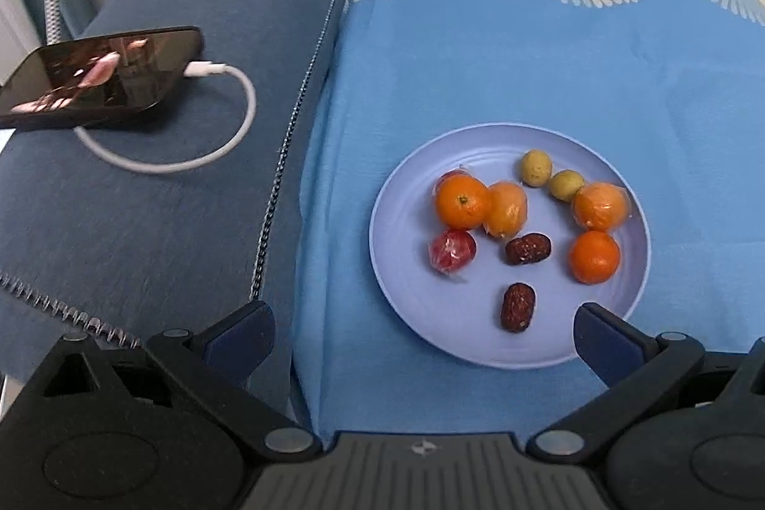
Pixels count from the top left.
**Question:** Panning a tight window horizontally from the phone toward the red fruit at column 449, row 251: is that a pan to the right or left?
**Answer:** right

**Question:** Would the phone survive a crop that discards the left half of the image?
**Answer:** no

